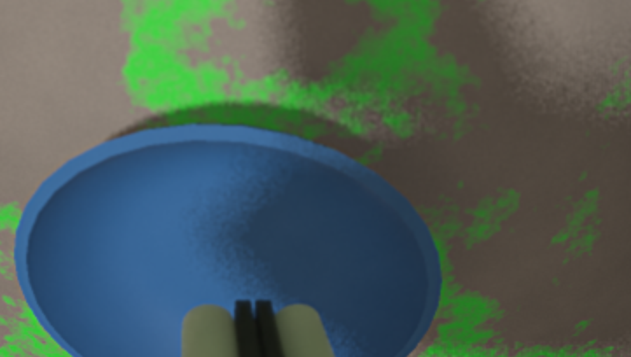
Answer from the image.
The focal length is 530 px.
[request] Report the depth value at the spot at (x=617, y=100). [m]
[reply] 0.111 m.
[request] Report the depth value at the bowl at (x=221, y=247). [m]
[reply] 0.125 m.
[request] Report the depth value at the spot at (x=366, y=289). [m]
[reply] 0.129 m.
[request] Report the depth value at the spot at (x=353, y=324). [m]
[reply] 0.134 m.
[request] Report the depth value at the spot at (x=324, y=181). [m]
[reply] 0.109 m.
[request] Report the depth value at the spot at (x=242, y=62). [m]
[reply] 0.101 m.
